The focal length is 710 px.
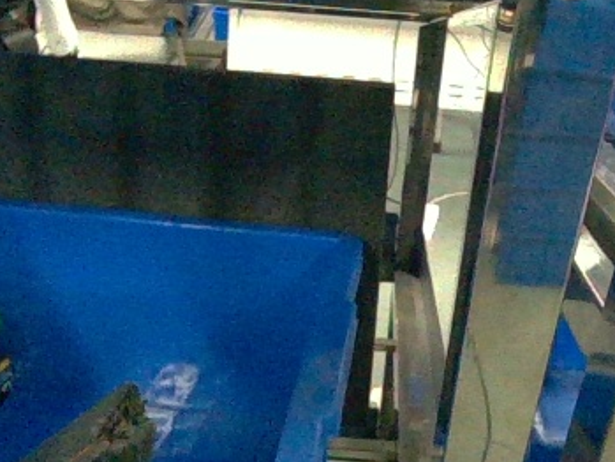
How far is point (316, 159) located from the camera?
0.524m

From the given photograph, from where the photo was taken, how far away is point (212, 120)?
52.7 centimetres

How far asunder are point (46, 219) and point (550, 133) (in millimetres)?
419

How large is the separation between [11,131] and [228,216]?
172mm

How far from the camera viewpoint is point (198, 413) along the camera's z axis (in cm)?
57.6

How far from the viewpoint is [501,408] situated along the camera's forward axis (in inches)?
11.61

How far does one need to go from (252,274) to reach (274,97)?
132mm

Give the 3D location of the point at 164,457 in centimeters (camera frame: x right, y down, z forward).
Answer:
(-10.4, 16.8, 53.0)

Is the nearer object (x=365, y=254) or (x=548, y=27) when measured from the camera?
(x=548, y=27)

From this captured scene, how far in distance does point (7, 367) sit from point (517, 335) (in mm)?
445

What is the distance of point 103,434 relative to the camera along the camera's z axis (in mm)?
89

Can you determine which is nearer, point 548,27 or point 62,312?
point 548,27

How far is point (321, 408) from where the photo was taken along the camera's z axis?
1.085ft

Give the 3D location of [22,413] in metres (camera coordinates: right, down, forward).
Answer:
(-0.223, 0.144, 0.574)

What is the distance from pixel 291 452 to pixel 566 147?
0.555ft

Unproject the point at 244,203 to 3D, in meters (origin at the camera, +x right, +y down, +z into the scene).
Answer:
(-0.047, -0.020, 0.542)

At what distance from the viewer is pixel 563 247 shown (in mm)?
260

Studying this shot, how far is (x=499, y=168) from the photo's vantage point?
0.249 meters

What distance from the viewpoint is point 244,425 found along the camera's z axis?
564 millimetres

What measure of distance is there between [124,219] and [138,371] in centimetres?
12.8
